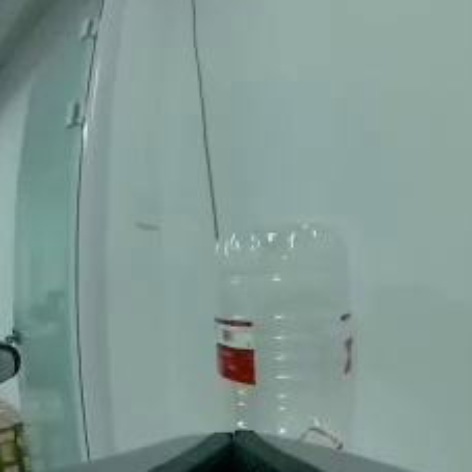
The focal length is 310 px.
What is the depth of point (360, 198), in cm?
68.3
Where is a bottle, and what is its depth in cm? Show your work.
Position in the image: (283, 281)
Edge pixels: (217, 336), (352, 336)
Span in pixels = 352 - 217 = 135 px
Real span ~ 22.2 cm
Depth = focal length * real span / span in pixels = 310 * 22.2 / 135 = 51.0 cm
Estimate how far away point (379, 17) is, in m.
0.63
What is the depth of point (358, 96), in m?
0.68
